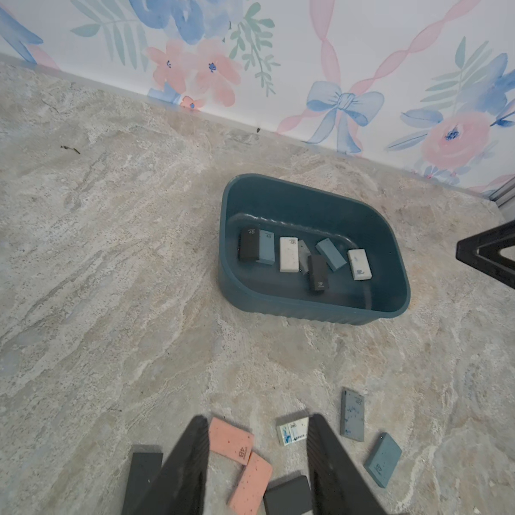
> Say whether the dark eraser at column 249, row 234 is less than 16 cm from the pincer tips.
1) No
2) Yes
1
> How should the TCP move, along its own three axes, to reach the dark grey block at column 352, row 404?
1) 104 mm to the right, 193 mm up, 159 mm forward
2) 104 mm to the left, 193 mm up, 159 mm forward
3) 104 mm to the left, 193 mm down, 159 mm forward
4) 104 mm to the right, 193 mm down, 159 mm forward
4
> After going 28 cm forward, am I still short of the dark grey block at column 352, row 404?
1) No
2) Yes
1
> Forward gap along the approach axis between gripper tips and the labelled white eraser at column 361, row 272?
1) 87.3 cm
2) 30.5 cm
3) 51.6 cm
2
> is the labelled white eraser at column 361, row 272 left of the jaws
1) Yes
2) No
2
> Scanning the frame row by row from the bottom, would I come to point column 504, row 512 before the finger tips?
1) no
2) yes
2
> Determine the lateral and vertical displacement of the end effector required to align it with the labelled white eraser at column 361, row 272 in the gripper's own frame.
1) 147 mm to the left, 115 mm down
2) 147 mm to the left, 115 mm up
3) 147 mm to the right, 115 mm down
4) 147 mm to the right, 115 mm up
3
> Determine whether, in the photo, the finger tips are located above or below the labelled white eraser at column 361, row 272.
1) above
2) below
2
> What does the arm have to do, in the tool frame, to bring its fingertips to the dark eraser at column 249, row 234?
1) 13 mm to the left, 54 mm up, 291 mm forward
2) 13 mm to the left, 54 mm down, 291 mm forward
2
